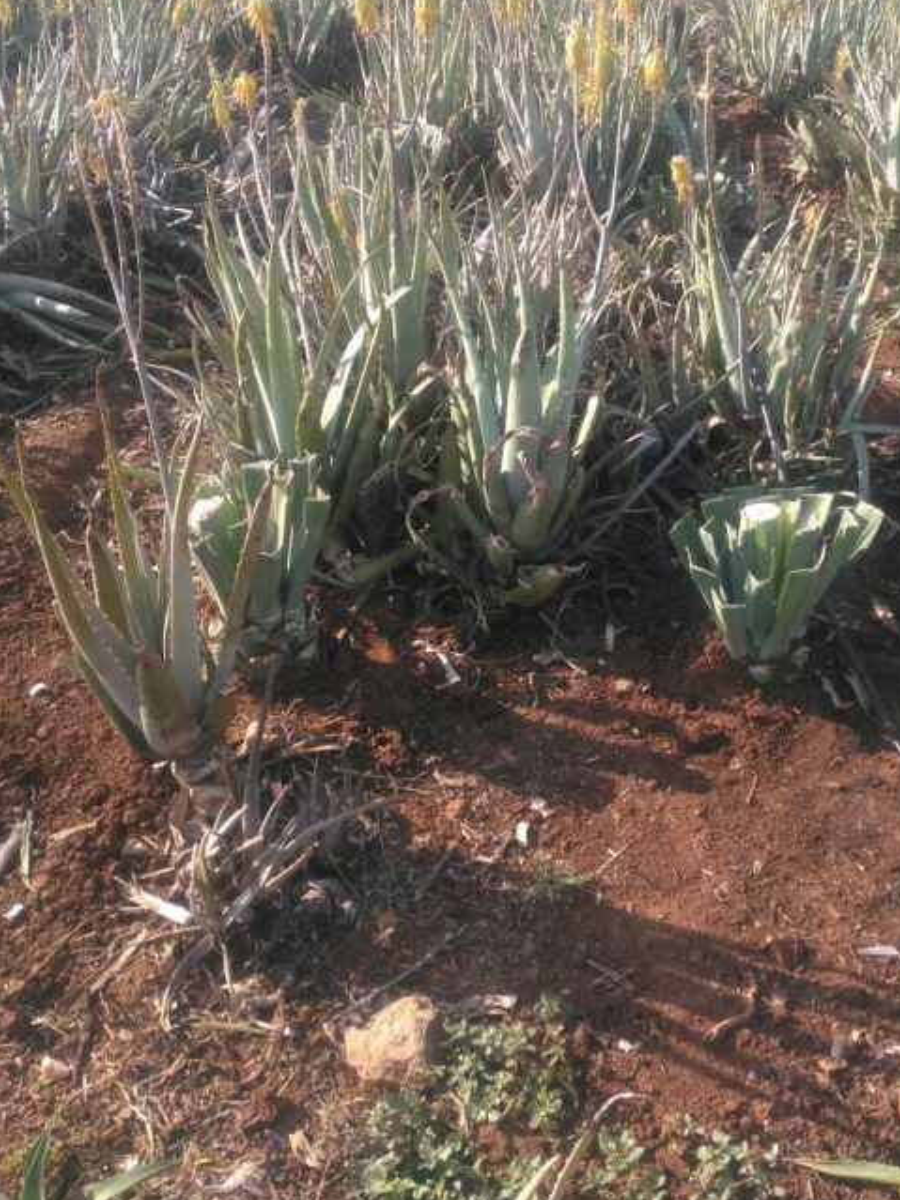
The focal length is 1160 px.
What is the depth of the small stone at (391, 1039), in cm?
166.1
